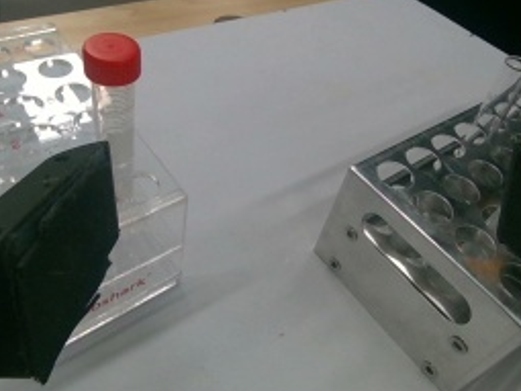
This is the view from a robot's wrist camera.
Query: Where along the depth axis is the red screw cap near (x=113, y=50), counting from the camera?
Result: Roughly 162 millimeters from the viewpoint.
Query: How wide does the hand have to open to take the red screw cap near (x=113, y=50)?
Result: I'd estimate 20 millimeters.
